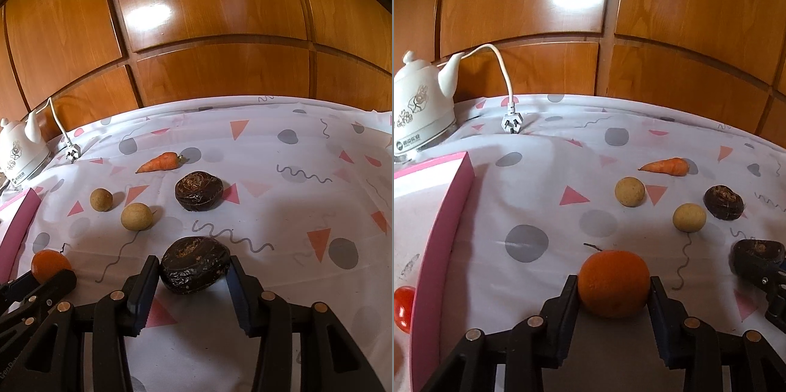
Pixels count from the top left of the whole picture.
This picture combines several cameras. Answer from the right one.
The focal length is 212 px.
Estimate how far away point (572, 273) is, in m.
0.128
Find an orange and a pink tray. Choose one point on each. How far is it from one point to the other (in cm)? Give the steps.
Orange: pixel (613, 282), depth ≈ 9.8 cm
Pink tray: pixel (442, 224), depth ≈ 10.9 cm
Difference in the image plane ≈ 11.9 cm
Depth difference = 10.9 - 9.8 = 1.1 cm
Total distance = √(difference in the image plane² + depth difference²) = √(11.9² + 1.1²) = 12.0 cm
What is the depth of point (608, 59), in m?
0.301
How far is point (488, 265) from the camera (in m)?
0.119
